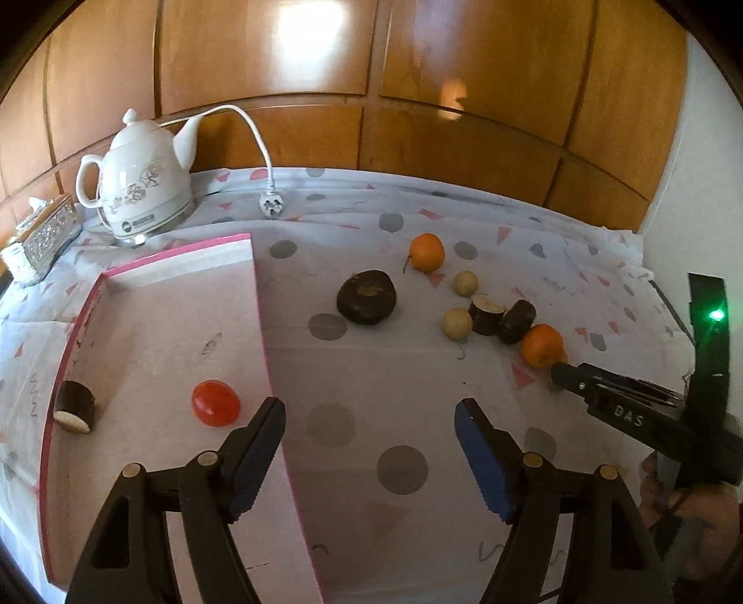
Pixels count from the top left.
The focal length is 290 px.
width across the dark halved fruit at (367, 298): 5 cm
